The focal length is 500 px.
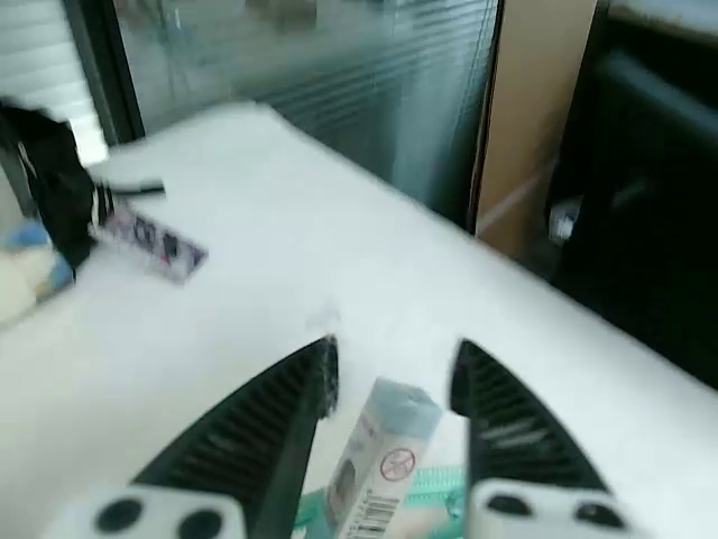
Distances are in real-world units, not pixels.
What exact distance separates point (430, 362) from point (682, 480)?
0.21 meters

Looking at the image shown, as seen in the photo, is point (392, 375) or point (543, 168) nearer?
point (392, 375)

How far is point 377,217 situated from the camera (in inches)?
22.22

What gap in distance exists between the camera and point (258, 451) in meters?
0.09

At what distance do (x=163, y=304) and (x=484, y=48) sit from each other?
0.85 meters

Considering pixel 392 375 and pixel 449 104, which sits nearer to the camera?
pixel 392 375

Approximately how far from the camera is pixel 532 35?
999mm

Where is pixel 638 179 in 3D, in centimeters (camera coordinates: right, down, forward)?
(27.1, -9.1, 51.2)

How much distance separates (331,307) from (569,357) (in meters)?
0.22

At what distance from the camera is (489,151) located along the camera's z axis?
3.597 feet

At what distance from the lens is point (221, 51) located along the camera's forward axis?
0.68 m

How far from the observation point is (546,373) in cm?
44.2

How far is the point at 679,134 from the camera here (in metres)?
0.42

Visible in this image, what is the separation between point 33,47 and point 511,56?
0.79 m

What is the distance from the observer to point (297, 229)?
0.54 metres

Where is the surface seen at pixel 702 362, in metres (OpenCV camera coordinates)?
(0.386, 0.107, 0.589)

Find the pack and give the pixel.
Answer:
(376,460)

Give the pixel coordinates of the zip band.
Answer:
(432, 489)

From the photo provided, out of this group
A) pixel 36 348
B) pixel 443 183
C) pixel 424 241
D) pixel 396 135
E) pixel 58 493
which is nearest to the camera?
pixel 58 493
